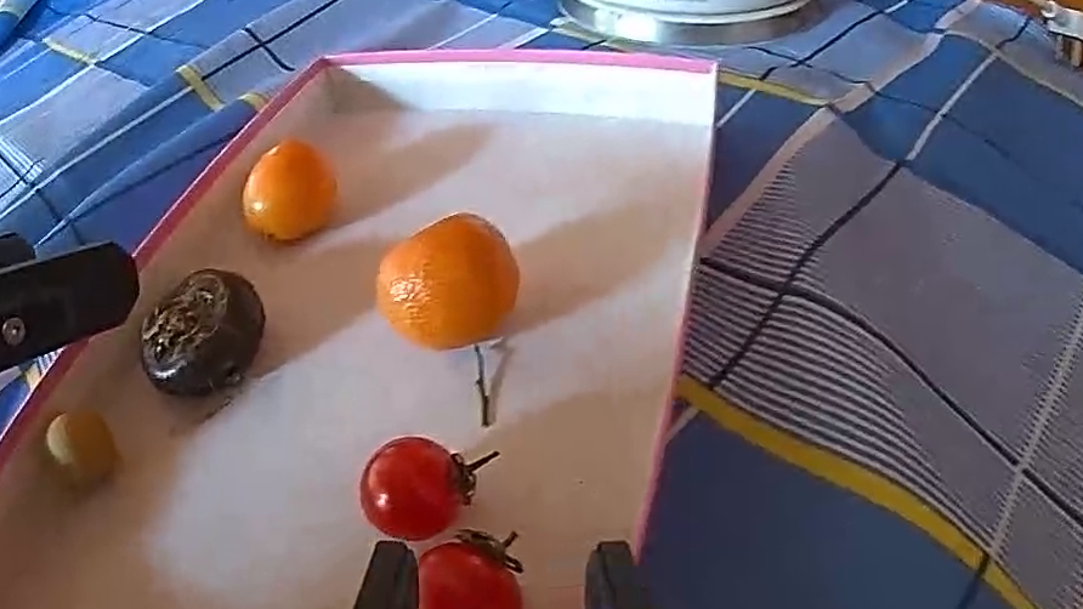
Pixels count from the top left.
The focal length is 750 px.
To drag a cursor across this photo from the small pale yellow fruit seen at (80, 445) to the orange seen at (444, 286), which way would you move the mouse, right or left?
A: right
B: left
A
Which way would a fan aimed from the small pale yellow fruit seen at (80, 445) at the small red tomato seen at (471, 598) push the air, right or left as seen by the camera?
A: right
B: left
A
If the robot collected items in top-down order as shown in the photo, which of the small pale yellow fruit seen at (80, 445) or the small red tomato seen at (471, 598) would be collected later?
A: the small pale yellow fruit
B: the small red tomato
B
